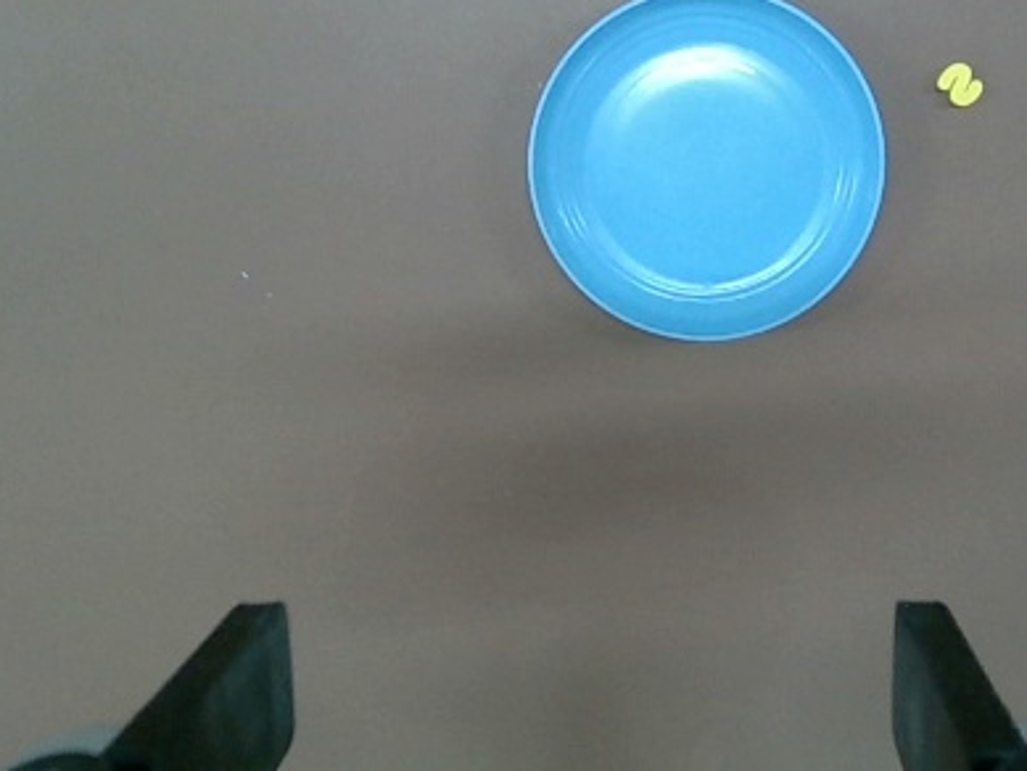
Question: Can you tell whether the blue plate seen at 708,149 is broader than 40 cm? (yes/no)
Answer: no

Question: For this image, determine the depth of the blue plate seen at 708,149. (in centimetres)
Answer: ~57.9 cm

